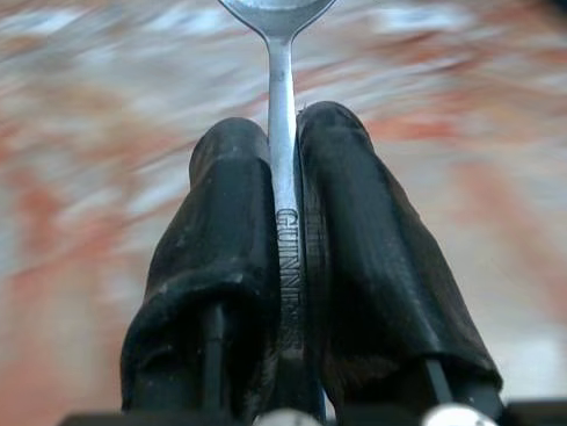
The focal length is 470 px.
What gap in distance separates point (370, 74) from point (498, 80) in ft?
0.368

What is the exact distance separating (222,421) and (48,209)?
25.9 cm

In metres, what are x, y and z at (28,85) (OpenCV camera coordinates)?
(-0.257, -0.128, 0.454)

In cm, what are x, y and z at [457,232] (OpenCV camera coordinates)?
(9.2, 1.0, 25.1)

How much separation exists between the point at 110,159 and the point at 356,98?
20.5 centimetres

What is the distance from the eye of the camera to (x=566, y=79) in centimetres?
41.4

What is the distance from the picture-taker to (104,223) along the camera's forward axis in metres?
0.266

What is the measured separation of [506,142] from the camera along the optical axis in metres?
0.327

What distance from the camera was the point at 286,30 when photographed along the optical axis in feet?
0.387

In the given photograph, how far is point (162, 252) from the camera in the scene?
76 millimetres

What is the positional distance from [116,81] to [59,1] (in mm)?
478

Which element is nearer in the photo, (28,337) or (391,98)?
(28,337)

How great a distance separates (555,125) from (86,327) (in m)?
0.338

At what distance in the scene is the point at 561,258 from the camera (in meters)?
0.234

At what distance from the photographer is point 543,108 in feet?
1.208

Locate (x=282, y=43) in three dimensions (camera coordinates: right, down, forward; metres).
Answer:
(0.000, -0.043, 0.117)

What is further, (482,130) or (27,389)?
(482,130)

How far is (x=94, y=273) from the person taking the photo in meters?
0.234

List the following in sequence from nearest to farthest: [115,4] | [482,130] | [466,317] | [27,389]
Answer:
[466,317] → [27,389] → [482,130] → [115,4]

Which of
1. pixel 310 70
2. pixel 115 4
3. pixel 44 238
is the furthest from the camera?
pixel 115 4

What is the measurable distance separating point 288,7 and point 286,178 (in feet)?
0.185

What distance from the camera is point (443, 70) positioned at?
1.439ft

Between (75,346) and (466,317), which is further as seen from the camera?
(75,346)
